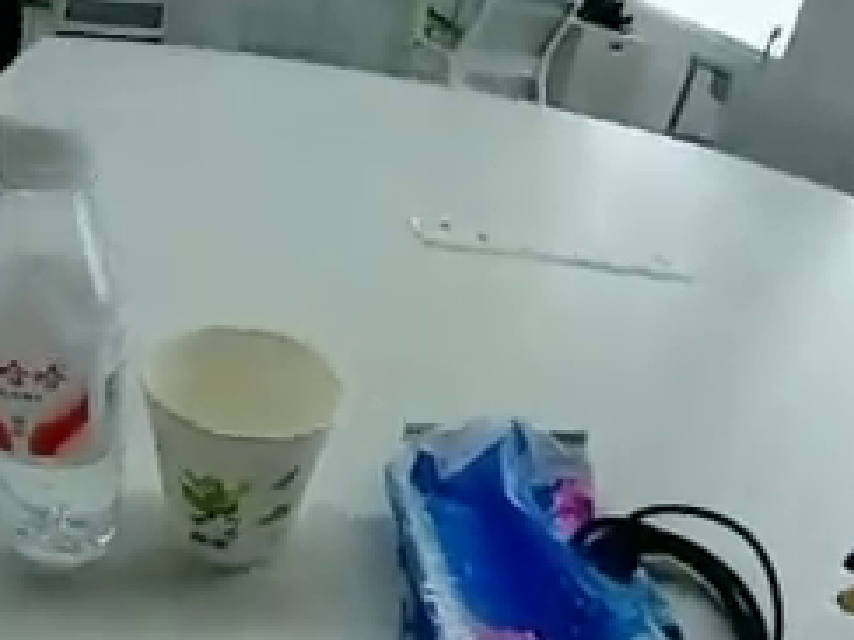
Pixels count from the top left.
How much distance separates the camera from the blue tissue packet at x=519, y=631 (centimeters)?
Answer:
About 26.1 centimeters.
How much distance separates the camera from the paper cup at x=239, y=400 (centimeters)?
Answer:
About 29.3 centimeters.
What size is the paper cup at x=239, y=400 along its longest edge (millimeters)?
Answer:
About 95 millimeters.
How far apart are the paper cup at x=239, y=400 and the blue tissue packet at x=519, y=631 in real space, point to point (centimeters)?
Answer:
About 14.3 centimeters.
